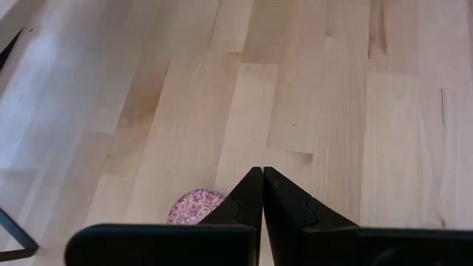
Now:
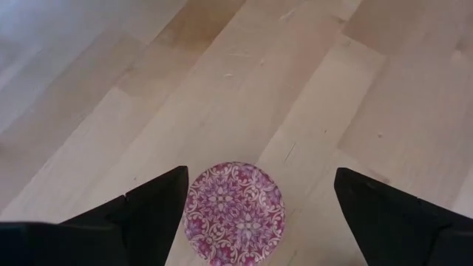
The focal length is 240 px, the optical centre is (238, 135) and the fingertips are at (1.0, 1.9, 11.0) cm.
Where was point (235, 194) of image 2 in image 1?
[196, 213]
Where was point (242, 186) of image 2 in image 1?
[199, 206]
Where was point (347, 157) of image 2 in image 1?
[276, 151]
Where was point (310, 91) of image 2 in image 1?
[234, 116]
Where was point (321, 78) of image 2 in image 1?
[238, 103]
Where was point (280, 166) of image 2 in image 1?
[231, 180]
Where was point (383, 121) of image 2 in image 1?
[292, 113]
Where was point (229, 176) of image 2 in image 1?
[188, 203]
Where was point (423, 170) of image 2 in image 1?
[333, 136]
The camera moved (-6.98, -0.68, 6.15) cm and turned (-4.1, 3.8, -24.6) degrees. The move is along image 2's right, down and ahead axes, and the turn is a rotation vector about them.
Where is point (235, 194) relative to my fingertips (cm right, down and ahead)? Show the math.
Same point in image 1: (196, 213)
Lens distortion: small
Corrected for the turn = (196, 213) rotated by (4.1, -3.8, 24.6) degrees = (155, 168)
Shift in x = 155 − 235 = -80 px
Pixels from centre = 155 − 238 = -83 px
Depth = (focal length × move right − pixels from centre × move ahead) / shift = (240 × (-6.98) − (-83) × 6.15) / (-80) = (-1675.2 − (-510.45)) / (-80) = -1164.75 / (-80) = 14.6 cm
Right of the camera = (x − centre x) × depth / focal length = (235 − 238) × 14.6 / 240 = -0.2 cm
Down from the camera = (y − centre y) × depth / focal length = (194 − 135) × 14.6 / 240 = 3.6 cm
From the fingertips = (right, down, depth) − fingertips = (-0.2, 3.6, 14.6) − (1.0, 1.9, 11.0) = (-1.2, 1.7, 3.6) cm
If I closed now, would that point be between the fingertips? no
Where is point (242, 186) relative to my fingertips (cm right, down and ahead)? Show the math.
Same point in image 1: (199, 206)
Lens distortion: small
Corrected for the turn = (199, 206) rotated by (4.1, -3.8, 24.6) degrees = (161, 163)
Shift in x = 161 − 242 = -81 px
Pixels from centre = 161 − 238 = -77 px
Depth = (focal length × move right − pixels from centre × move ahead) / shift = (240 × (-6.98) − (-77) × 6.15) / (-81) = (-1675.2 − (-473.55)) / (-81) = -1201.65 / (-81) = 14.8 cm
Right of the camera = (x − centre x) × depth / focal length = (242 − 238) × 14.8 / 240 = 0.2 cm
Down from the camera = (y − centre y) × depth / focal length = (186 − 135) × 14.8 / 240 = 3.1 cm
From the fingertips = (right, down, depth) − fingertips = (0.2, 3.1, 14.8) − (1.0, 1.9, 11.0) = (-0.8, 1.2, 3.8) cm
If I closed now, would that point be between the fingertips? no
